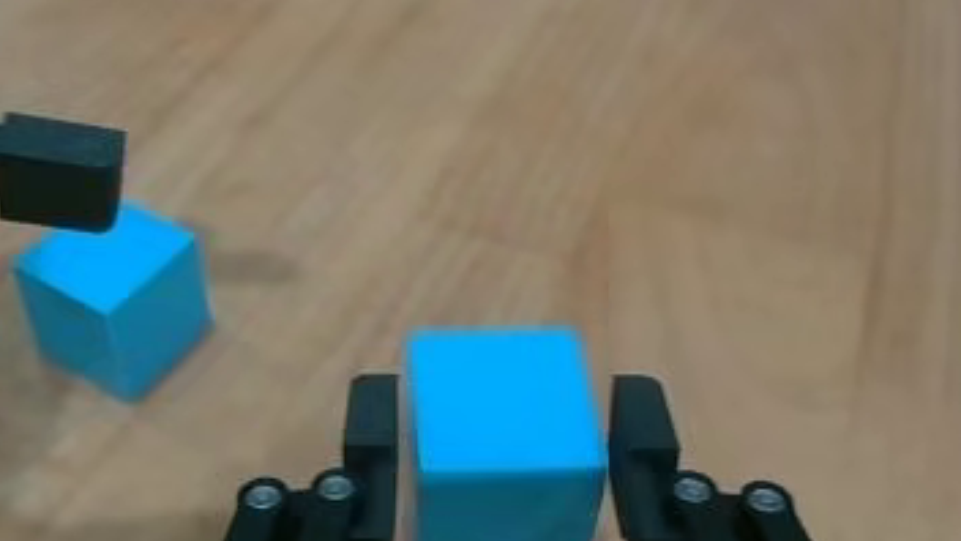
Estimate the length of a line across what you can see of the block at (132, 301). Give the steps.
Actual size ≈ 4.2 cm
Endpoints: (35, 338), (204, 274)
Size in pixels = √((204 − 35)² + (338 − 274)²) = 181 px
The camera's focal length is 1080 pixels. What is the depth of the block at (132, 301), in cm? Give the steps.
Distance = focal length × actual size ÷ size in pixels = 1080 × 4.2 ÷ 181 = 25.1 cm
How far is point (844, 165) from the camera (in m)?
0.32
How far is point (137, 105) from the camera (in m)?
0.34
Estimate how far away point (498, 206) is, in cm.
30.6
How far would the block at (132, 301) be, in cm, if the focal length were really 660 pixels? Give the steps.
Distance = focal length × actual size ÷ size in pixels = 660 × 4.2 ÷ 181 = 15.3 cm
